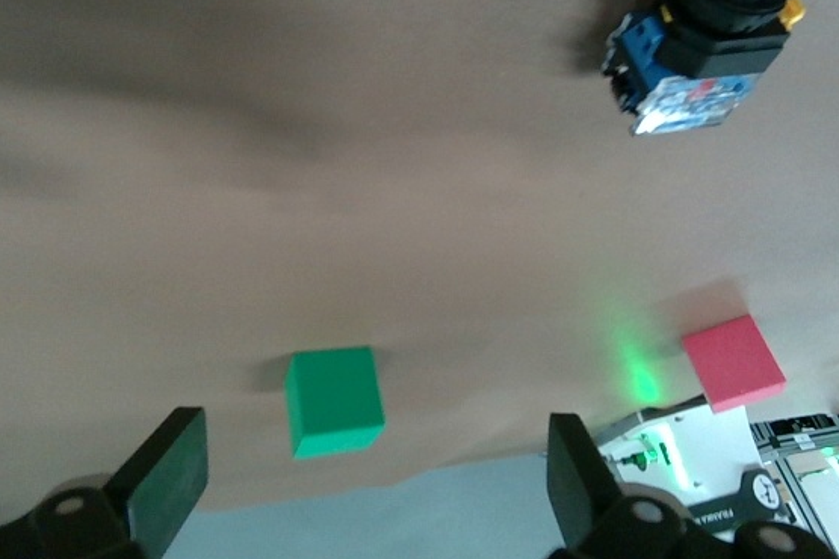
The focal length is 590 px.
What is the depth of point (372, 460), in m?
0.639
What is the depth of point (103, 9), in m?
0.142
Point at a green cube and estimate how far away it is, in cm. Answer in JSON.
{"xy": [334, 399], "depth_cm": 33.9}
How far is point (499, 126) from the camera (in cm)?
21.3
